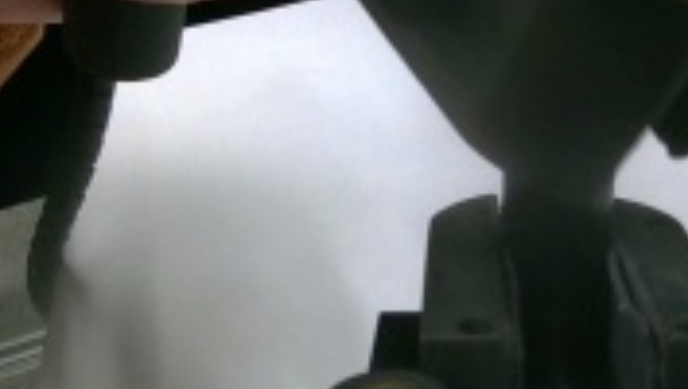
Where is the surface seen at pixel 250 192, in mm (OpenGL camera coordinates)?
(-35, 1, -339)

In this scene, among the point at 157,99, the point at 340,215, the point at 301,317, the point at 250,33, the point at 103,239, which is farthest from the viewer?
the point at 250,33

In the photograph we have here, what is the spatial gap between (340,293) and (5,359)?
118.5 centimetres

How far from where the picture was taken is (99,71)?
0.630 ft

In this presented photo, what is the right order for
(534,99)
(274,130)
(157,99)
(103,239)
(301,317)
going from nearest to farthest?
1. (534,99)
2. (301,317)
3. (103,239)
4. (274,130)
5. (157,99)

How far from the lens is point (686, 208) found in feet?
0.876

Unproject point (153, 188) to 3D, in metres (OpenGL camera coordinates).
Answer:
(-0.076, 0.002, -0.362)

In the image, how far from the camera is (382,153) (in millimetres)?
341

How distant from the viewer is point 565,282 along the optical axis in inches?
3.25

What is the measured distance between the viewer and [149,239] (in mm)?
328

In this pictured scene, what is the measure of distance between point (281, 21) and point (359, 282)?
249 millimetres

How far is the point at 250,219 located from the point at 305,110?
0.082 metres

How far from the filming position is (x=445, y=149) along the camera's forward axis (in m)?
0.333

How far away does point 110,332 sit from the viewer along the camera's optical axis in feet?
0.942

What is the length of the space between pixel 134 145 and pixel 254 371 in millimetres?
176

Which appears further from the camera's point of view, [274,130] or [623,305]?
[274,130]

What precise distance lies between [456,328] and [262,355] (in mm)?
192

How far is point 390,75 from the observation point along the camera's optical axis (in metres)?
0.400

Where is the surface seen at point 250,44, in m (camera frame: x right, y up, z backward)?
(-0.048, 0.080, -0.469)

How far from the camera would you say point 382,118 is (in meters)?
0.365

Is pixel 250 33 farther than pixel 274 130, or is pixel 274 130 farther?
pixel 250 33

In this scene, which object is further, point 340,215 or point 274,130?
point 274,130

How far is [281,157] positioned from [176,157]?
51mm
